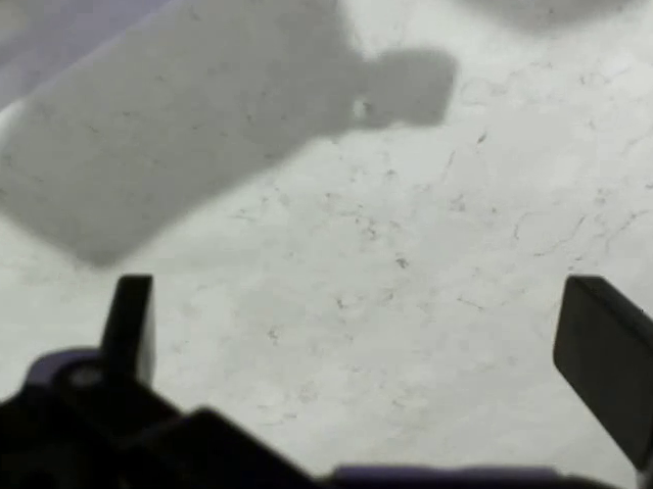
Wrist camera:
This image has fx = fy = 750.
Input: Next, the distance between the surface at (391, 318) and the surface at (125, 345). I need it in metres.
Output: 0.295 m
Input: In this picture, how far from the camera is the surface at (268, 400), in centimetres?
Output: 43.5 cm
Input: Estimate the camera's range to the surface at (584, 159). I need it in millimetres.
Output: 362 mm
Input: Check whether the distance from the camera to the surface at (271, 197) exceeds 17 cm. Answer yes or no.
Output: yes
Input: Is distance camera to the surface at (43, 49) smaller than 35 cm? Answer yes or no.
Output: yes
